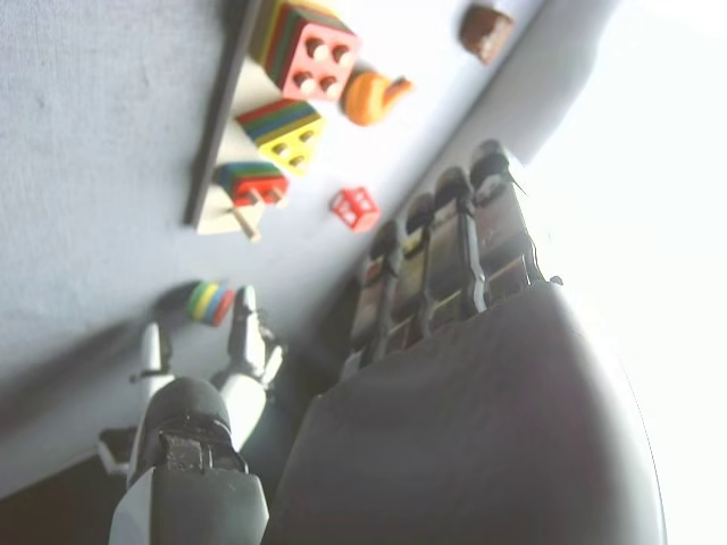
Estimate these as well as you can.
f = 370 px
Check: the surface at (259, 378) nearer than 0.82 m to camera?
a: No
b: Yes
Answer: b
Which is closer: the surface at (268, 125), the surface at (465, 149)?
a: the surface at (268, 125)
b: the surface at (465, 149)
Answer: a
Camera distance of the surface at (215, 310)?
a: 1.545 m
b: 3.102 m
c: 0.770 m
d: 0.383 m
Answer: d
Length of the straight line joining the surface at (259, 378) and the surface at (215, 310)?
a: 0.123 m
b: 0.086 m
Answer: b
Which one is farther, camera-wise: the surface at (242, 345) or the surface at (210, 361)?
a: the surface at (210, 361)
b: the surface at (242, 345)
Answer: a
Kindly provide the distance between the surface at (465, 149) and the surface at (268, 125).
a: 0.384 m
b: 0.182 m
Answer: a
